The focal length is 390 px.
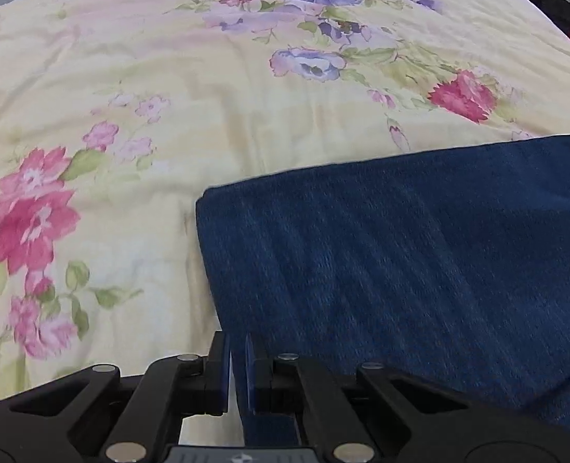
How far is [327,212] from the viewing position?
0.798 feet

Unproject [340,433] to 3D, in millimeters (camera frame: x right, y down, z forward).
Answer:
(11, 38, 66)

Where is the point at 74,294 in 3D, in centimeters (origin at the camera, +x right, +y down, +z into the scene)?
(-12.8, 3.8, 21.0)

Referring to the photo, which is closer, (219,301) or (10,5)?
(219,301)

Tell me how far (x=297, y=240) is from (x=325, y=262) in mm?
22

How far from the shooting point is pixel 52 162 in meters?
0.275

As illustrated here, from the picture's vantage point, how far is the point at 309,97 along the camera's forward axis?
32.7 cm

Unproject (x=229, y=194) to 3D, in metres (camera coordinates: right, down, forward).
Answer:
(-0.036, -0.024, 0.251)

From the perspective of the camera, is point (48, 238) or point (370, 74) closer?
point (48, 238)

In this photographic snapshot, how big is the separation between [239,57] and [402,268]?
0.883 ft

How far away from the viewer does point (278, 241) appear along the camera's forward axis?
0.230 metres

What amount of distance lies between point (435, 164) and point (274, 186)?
12.2cm

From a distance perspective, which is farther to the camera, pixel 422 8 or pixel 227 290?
pixel 422 8

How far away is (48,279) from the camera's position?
21.3 centimetres

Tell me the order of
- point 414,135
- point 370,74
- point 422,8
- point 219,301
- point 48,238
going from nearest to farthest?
point 219,301 < point 48,238 < point 414,135 < point 370,74 < point 422,8

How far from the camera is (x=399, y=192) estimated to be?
0.256 meters

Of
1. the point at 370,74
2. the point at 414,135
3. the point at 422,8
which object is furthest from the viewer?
the point at 422,8

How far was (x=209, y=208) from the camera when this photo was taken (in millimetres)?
246

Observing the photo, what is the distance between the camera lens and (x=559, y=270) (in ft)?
0.736

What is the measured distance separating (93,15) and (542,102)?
1.990 feet

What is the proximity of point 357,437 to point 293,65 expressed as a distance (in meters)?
0.356

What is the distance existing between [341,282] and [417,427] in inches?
5.81

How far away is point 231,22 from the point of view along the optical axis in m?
0.415
